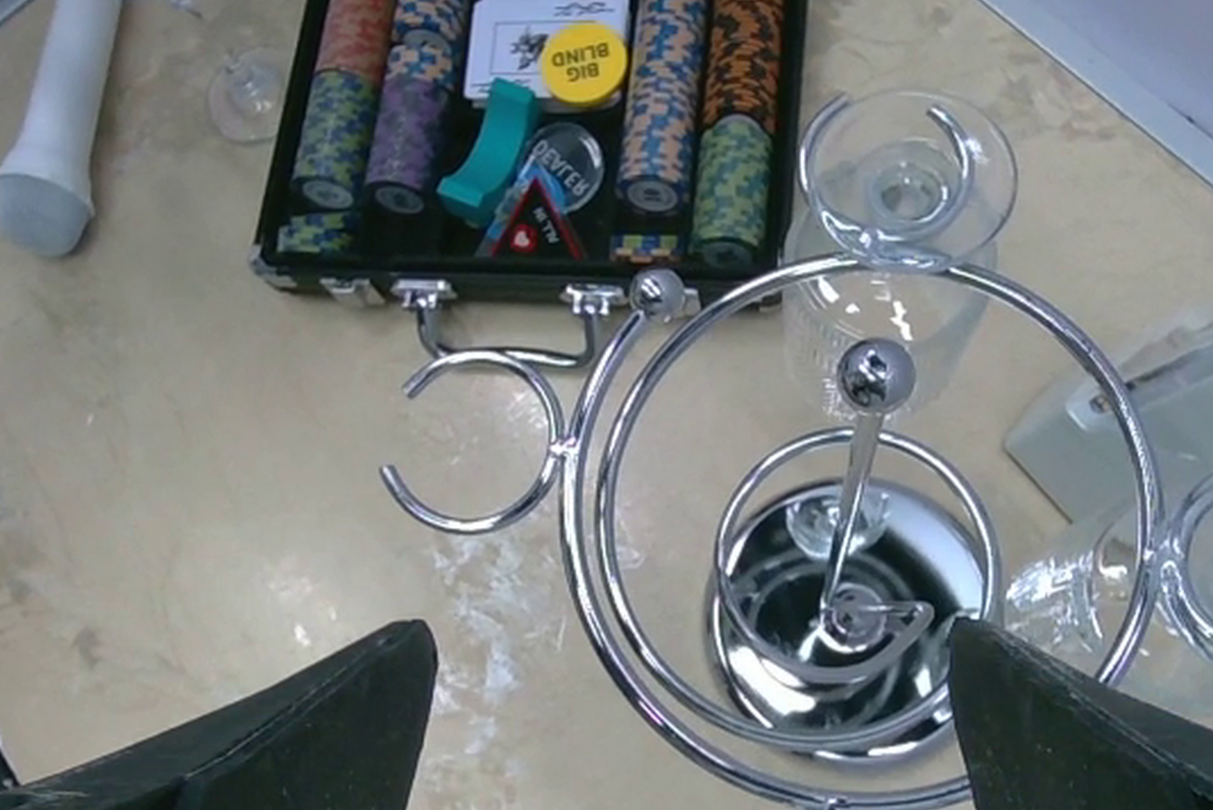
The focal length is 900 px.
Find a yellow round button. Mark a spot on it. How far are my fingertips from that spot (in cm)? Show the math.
Where the fingertips would meet: at (687, 640), depth ≈ 14.9 cm
Yellow round button: at (583, 60), depth ≈ 50.1 cm
Ahead = object depth - fingertip depth = 50.1 - 14.9 = 35.2 cm
Right of the fingertips ≈ -6.2 cm
Down from the fingertips ≈ -28.5 cm
Distance = sqrt(ahead^2 + right^2 + down^2) = sqrt(35.2^2 + (-6.2)^2 + (-28.5)^2) = 45.7 cm
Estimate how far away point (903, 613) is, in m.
0.415
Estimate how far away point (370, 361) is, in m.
0.510
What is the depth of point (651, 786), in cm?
44.4
